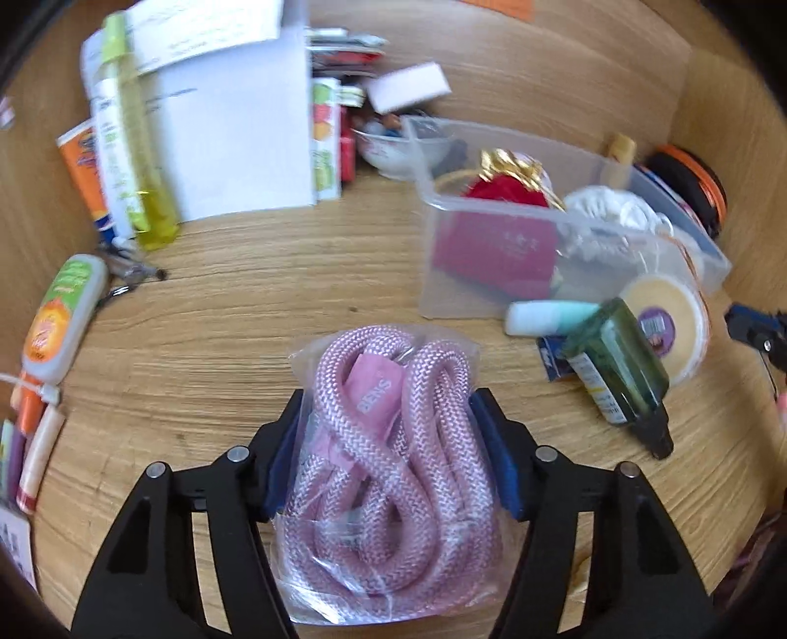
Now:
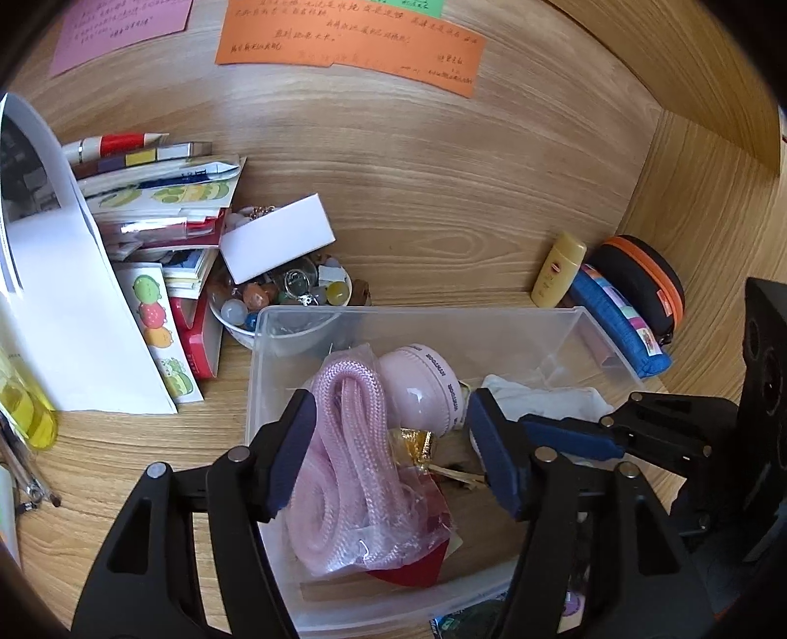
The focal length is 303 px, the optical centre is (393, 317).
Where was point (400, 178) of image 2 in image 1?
[486, 73]
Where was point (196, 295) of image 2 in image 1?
[356, 104]
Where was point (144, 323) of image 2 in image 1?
[312, 118]
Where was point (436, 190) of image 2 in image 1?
[512, 84]
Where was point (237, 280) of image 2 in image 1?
[379, 111]
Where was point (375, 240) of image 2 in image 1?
[469, 116]
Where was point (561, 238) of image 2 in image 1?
[616, 138]
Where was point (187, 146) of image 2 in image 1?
[342, 30]
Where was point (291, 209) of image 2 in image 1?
[419, 69]
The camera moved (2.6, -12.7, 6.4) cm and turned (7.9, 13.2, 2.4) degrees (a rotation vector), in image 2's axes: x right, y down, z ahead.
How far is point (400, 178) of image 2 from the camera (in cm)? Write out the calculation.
In image 1: (486, 73)
Lens distortion: too large to triangulate
Estimated depth: about 24.3 cm
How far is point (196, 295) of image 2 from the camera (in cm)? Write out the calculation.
In image 1: (356, 104)
Lens distortion: too large to triangulate
Estimated depth: about 13.9 cm
